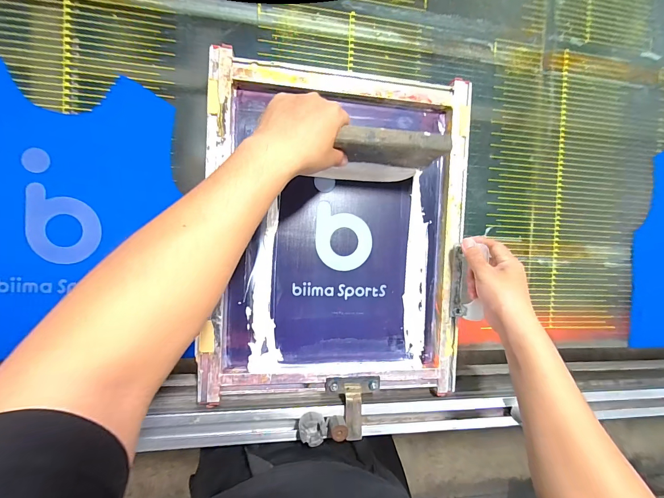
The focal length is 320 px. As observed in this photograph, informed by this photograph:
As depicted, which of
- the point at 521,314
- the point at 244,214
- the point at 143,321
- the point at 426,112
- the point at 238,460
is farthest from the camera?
the point at 426,112

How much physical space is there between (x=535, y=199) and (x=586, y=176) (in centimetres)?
12.4

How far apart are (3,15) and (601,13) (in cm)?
94.1

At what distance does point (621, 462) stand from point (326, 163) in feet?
1.319

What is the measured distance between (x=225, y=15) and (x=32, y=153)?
1.087 feet

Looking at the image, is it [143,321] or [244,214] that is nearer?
[143,321]

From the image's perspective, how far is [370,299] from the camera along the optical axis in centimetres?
52.4

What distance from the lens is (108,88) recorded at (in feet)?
1.482

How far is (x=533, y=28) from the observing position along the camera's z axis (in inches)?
21.92

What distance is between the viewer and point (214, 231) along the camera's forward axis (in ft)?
0.806

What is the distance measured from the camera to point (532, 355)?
37.2 cm

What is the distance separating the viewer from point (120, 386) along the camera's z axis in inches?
7.25

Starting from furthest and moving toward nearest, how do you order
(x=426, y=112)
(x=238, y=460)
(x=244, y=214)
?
1. (x=426, y=112)
2. (x=238, y=460)
3. (x=244, y=214)

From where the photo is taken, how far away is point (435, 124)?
0.529 meters

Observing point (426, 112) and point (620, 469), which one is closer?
point (620, 469)

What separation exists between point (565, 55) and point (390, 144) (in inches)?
17.39

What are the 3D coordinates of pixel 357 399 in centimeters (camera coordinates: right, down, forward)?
(3.8, 22.7, 48.7)

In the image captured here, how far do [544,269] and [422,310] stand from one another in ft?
0.796

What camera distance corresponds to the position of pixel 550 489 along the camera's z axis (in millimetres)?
309

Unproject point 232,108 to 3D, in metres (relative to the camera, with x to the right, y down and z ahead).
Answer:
(-0.146, -0.206, 0.474)

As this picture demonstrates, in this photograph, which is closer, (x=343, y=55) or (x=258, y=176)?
(x=258, y=176)

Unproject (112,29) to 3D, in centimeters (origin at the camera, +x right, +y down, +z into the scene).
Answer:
(-30.7, -30.8, 45.3)

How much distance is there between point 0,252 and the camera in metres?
0.428
